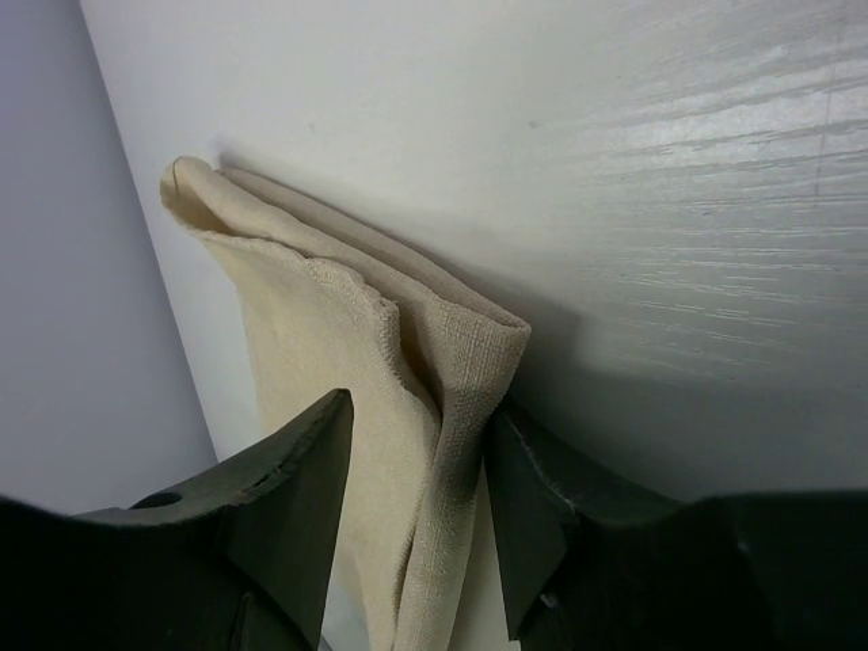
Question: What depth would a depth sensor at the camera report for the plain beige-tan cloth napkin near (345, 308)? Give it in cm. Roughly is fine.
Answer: 16 cm

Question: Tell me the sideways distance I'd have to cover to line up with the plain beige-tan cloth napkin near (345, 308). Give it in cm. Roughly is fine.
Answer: Left: 2 cm

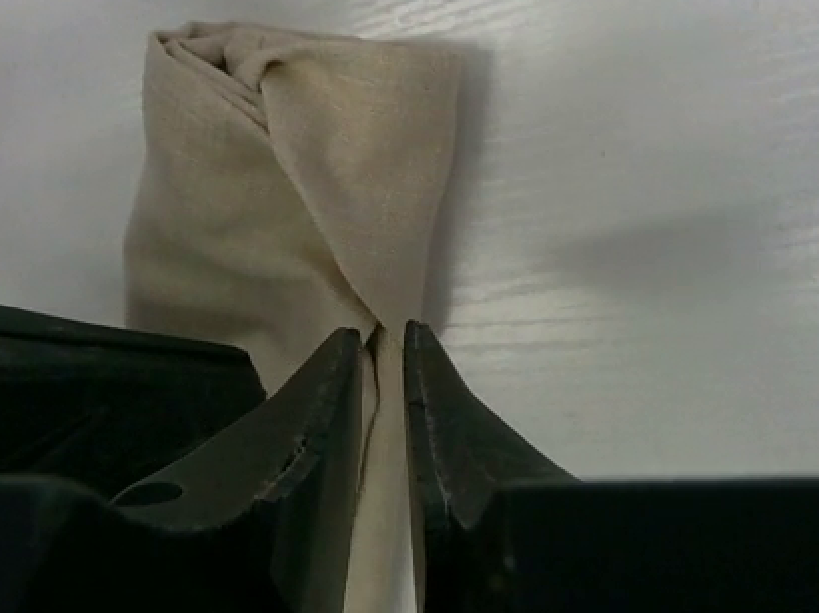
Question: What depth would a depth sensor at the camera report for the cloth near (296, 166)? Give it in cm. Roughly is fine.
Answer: 19 cm

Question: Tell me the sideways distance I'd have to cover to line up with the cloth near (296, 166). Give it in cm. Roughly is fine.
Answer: Left: 2 cm

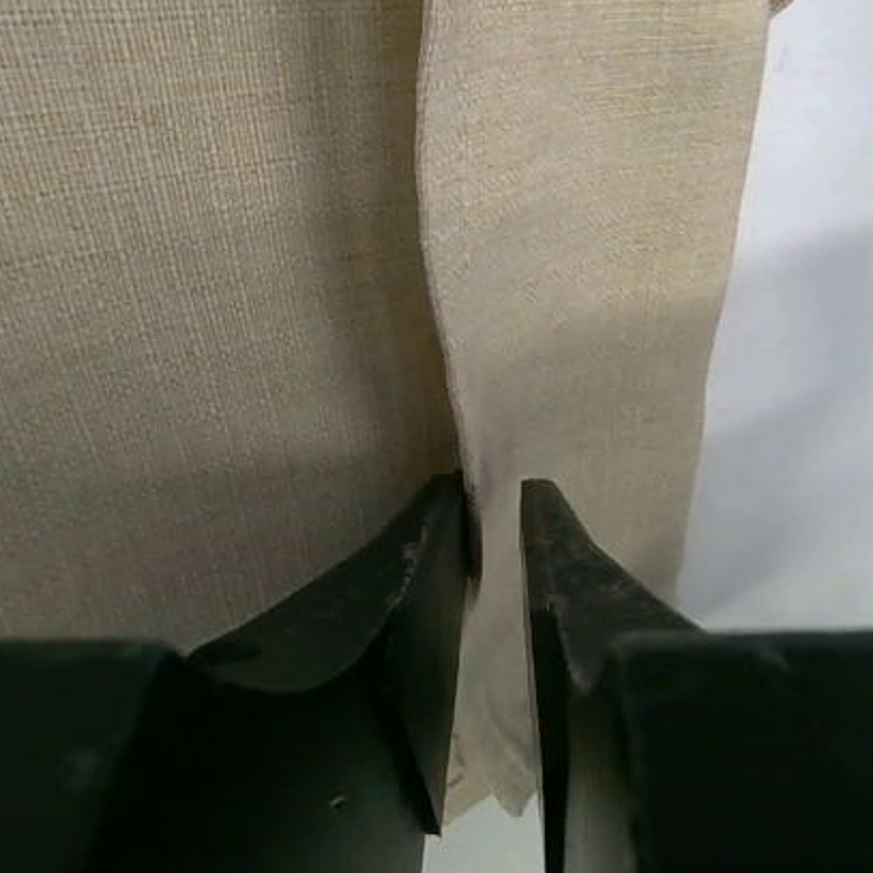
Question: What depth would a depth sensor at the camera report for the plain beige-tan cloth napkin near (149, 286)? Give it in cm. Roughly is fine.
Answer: 11 cm

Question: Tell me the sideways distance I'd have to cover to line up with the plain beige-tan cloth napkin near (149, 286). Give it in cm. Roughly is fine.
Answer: Left: 5 cm

